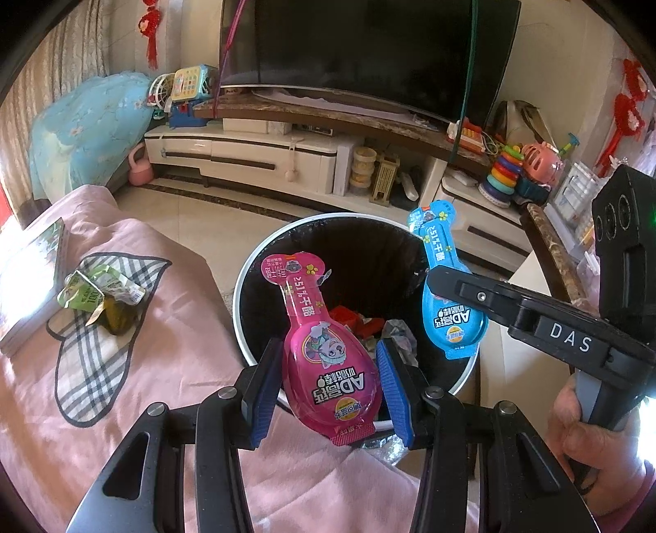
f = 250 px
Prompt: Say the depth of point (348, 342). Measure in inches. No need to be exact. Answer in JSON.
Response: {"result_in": 5}

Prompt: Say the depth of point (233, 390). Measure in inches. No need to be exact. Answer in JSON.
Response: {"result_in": 3}

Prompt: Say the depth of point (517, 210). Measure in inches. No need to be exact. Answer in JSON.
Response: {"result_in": 30}

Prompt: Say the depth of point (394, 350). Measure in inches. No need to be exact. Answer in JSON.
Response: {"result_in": 4}

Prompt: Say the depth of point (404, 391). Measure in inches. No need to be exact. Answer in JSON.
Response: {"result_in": 3}

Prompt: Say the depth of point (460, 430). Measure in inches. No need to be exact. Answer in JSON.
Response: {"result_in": 2}

